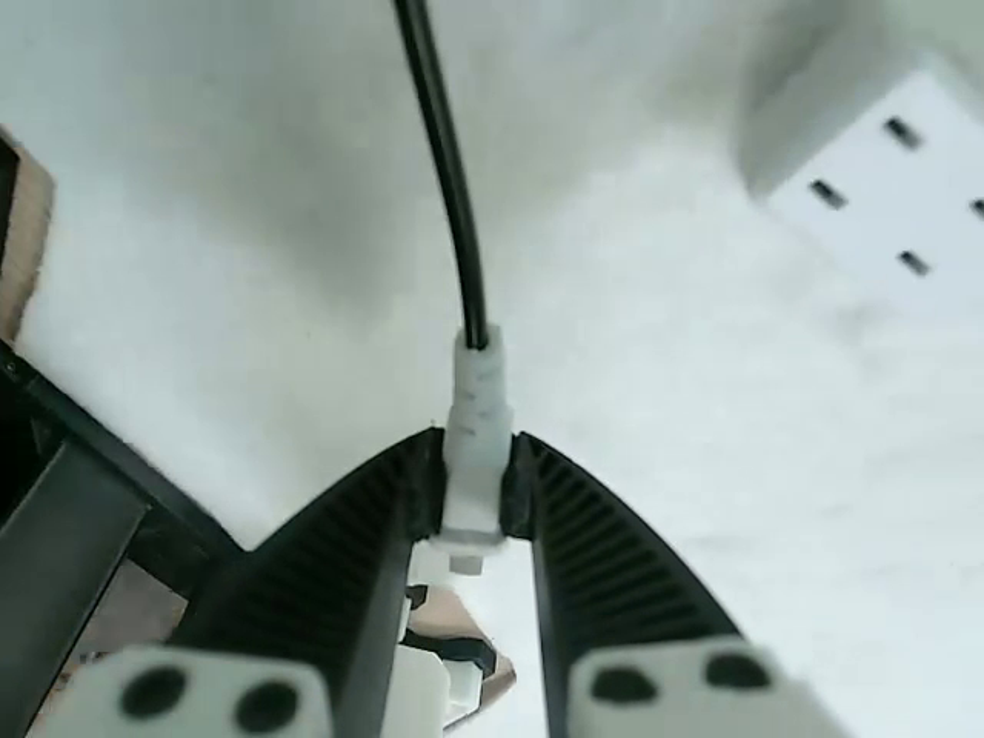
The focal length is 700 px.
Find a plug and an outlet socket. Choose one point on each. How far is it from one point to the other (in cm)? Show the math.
Plug: at (478, 397), depth ≈ 12.3 cm
Outlet socket: at (880, 142), depth ≈ 10.3 cm
Gap across the image ≈ 7.0 cm
Depth gap = 12.3 - 10.3 = 2.0 cm
Straight-line distance = sqrt(gap across the image^2 + depth gap^2) = sqrt(7.0^2 + 2.0^2) = 7.3 cm
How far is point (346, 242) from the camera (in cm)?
15.3
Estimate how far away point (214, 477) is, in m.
0.212
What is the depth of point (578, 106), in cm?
12.8
